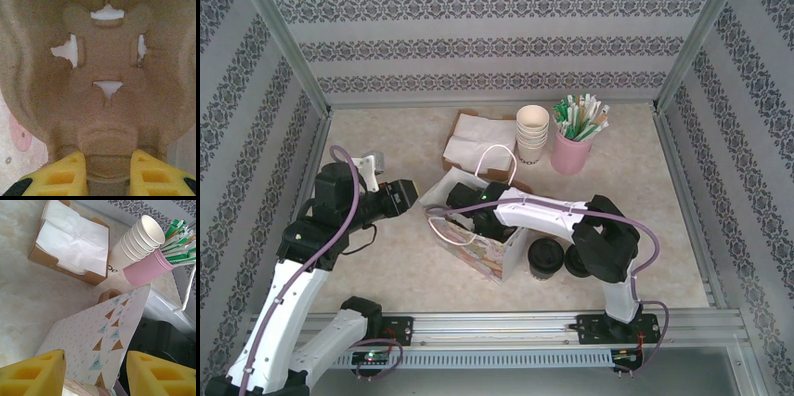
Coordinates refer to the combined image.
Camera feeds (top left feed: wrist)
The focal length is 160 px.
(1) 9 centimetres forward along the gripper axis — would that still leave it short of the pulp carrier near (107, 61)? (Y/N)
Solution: N
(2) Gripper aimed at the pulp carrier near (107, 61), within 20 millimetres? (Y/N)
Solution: N
